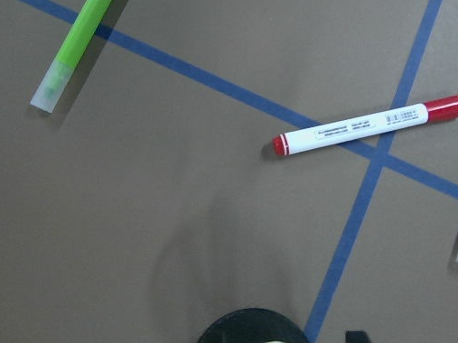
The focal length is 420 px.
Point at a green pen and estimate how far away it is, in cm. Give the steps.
Position in the image: (57, 77)
Edges: (73, 26), (92, 36)
Size in pixels = √((92 - 73)² + (36 - 26)²) = 21 px
Actual size ≈ 1.5 cm
Distance from the camera = focal length × actual size / size in pixels = 420 × 1.5 / 21 = 30.0 cm
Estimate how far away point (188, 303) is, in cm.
26.9
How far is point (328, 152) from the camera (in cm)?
29.3
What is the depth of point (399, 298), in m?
0.274
